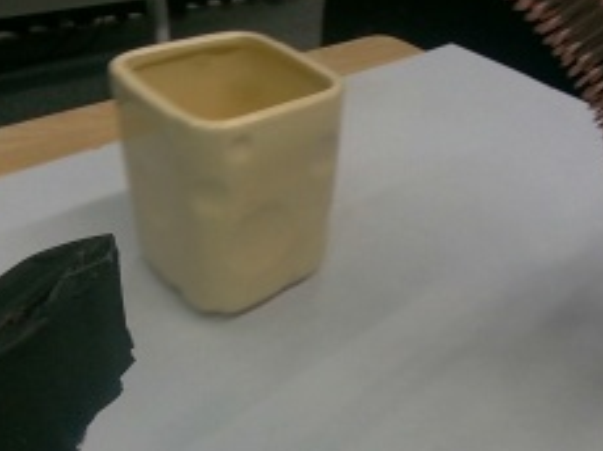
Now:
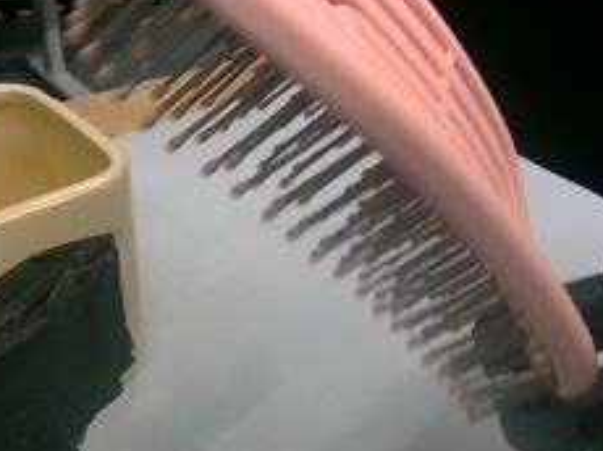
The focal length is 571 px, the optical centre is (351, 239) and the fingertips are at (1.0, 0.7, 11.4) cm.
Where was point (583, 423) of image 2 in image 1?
out of view
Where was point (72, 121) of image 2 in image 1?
[294, 56]
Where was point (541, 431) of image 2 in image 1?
out of view
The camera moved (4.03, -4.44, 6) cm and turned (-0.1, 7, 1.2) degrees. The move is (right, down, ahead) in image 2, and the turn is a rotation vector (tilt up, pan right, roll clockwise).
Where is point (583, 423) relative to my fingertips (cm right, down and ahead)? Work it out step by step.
Match in image 1: out of view, so can't triangulate
Estimated depth ≈ 13.4 cm
Right of the camera = (x − centre x) × depth / focal length = (583 − 351) × 13.4 / 571 = 5.4 cm
Down from the camera = (y − centre y) × depth / focal length = (423 − 239) × 13.4 / 571 = 4.3 cm
Offset = (right, down, depth) − fingertips = (5.4, 4.3, 13.4) − (1.0, 0.7, 11.4) = (4.4, 3.6, 2.0) cm
Is that point where the fingertips would close? no
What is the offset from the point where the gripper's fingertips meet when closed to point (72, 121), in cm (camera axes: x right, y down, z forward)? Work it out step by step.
Match in image 1: (294, 56)
Lens distortion: small
Without the rotation = (294, 56) rotated by (0.1, -7, -1.2) degrees = (218, 53)
Disparity in x = 218 − 72 = 146 px
Pixels from centre = 218 − 351 = -133 px
Depth = (focal length × move right − pixels from centre × move ahead) / disparity = (571 × 4.03 − (-133) × 6) / 146 = (2301.13 − (-798)) / 146 = 3099.13 / 146 = 21.2 cm
Right of the camera = (x − centre x) × depth / focal length = (72 − 351) × 21.2 / 571 = -10.4 cm
Down from the camera = (y − centre y) × depth / focal length = (121 − 239) × 21.2 / 571 = -4.4 cm
Offset = (right, down, depth) − fingertips = (-10.4, -4.4, 21.2) − (1.0, 0.7, 11.4) = (-11.4, -5.1, 9.8) cm
Is that point where the fingertips would close? no
